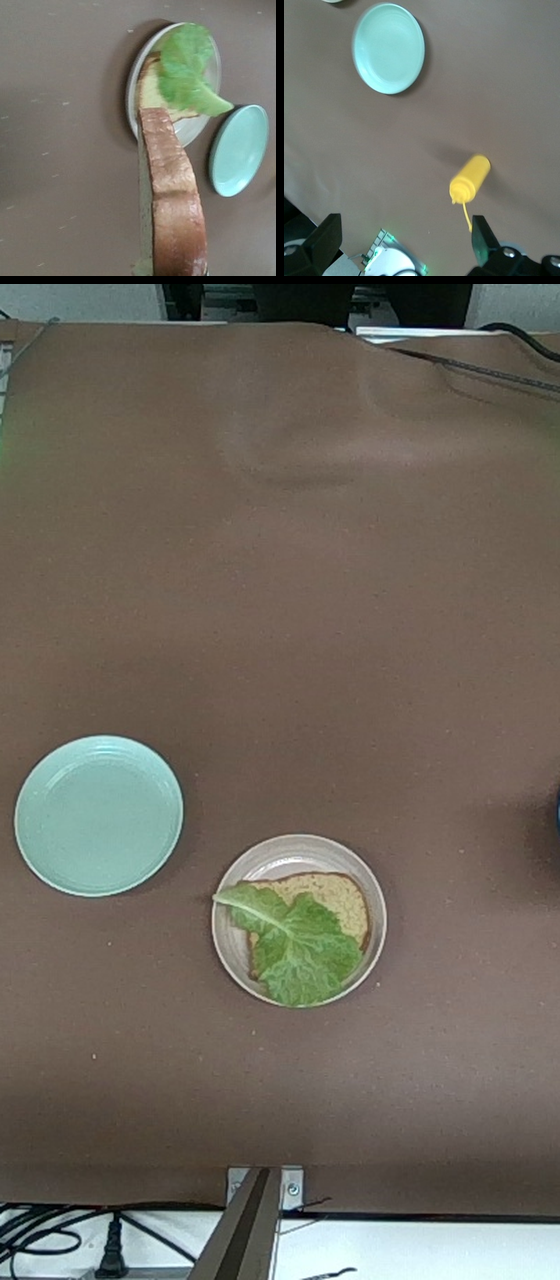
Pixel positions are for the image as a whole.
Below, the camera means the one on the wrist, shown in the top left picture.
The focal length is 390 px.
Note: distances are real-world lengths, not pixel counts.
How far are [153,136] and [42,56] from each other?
0.298 m

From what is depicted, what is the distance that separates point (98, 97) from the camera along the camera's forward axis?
1.705ft

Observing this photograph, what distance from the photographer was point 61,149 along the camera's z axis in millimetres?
504

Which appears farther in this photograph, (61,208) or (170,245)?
(61,208)

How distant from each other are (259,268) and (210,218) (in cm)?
45.9

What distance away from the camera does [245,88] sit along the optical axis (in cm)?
78.1

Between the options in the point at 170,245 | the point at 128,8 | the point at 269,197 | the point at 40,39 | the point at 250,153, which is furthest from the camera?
the point at 269,197

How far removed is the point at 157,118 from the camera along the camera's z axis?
0.201 metres

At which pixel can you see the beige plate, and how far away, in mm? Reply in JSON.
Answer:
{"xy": [130, 97], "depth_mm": 545}

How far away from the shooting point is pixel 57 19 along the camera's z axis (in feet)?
1.464

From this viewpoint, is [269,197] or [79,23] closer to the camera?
[79,23]

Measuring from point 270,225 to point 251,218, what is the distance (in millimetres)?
162

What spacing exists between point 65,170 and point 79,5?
20.4 centimetres

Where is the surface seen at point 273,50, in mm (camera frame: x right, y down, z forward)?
(296, -192, 818)

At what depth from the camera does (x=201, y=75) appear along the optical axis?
58.5 cm

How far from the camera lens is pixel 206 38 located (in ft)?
1.929

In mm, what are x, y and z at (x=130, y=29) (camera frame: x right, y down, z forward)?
(-8, -143, 522)

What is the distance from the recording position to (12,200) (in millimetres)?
477
